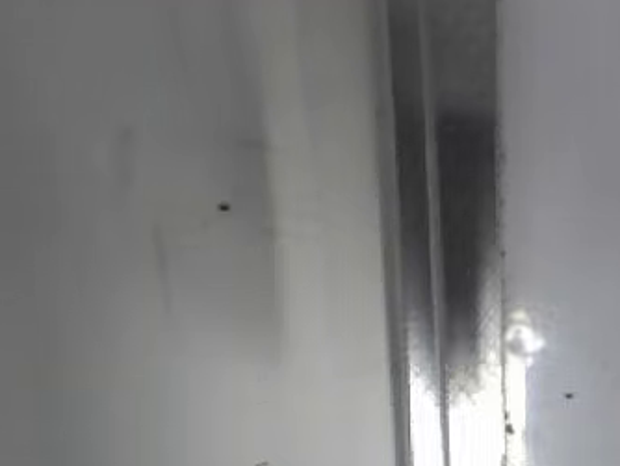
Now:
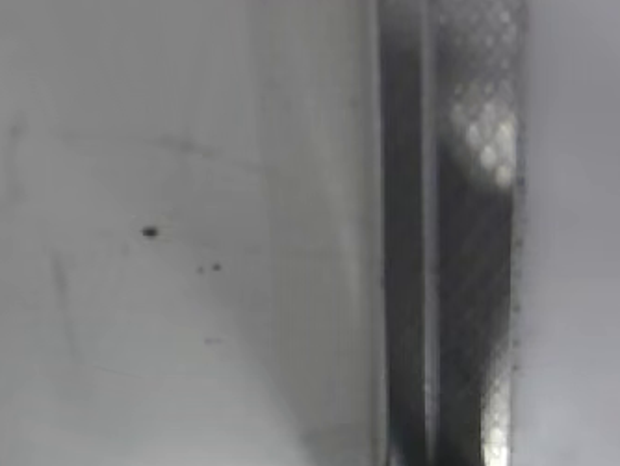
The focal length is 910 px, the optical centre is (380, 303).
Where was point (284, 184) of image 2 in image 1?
[323, 168]
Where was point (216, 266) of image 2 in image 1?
[272, 233]
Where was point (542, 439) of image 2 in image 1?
[529, 367]
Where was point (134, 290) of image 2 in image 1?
[211, 253]
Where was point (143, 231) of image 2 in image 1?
[219, 206]
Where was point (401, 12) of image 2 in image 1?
[407, 36]
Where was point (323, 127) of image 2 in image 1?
[352, 123]
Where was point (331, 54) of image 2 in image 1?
[356, 69]
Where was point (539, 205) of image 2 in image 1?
[516, 178]
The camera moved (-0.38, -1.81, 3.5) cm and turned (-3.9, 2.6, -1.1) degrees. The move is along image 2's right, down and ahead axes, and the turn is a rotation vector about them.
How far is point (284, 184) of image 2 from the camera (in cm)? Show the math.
In image 1: (323, 168)
Lens distortion: small
Corrected for the turn = (323, 168) rotated by (3.9, -2.6, 1.1) degrees = (284, 102)
Shift in y = 102 - 184 = -82 px
Pixels from centre = 102 - 303 = -201 px
Depth = (focal length · move down - pixels from centre · move ahead) / shift = (910 · (-1.81) - (-201) · 3.5) / (-82) = (-1647.1 - (-703.5)) / (-82) = -943.6 / (-82) = 11.5 cm
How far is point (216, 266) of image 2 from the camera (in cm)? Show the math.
In image 1: (272, 233)
Lens distortion: small
Corrected for the turn = (272, 233) rotated by (3.9, -2.6, 1.1) degrees = (231, 167)
Shift in y = 167 - 266 = -99 px
Pixels from centre = 167 - 303 = -136 px
Depth = (focal length · move down - pixels from centre · move ahead) / shift = (910 · (-1.81) - (-136) · 3.5) / (-99) = (-1647.1 - (-476)) / (-99) = -1171.1 / (-99) = 11.8 cm
